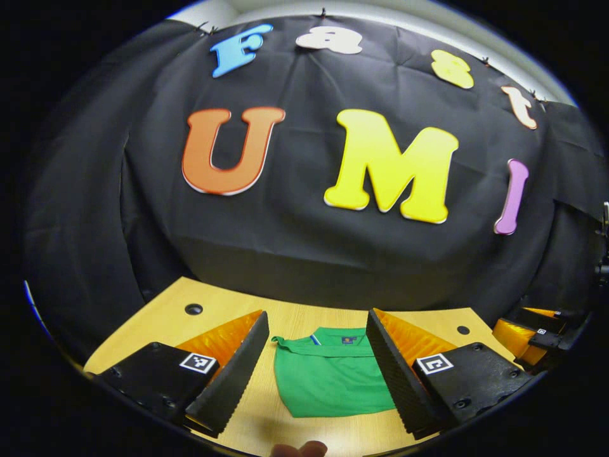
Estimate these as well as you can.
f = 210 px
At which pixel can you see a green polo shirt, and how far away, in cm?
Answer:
(332,377), 30.0 centimetres
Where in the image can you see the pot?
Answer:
can't see any pot
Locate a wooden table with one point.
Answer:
(293,318)
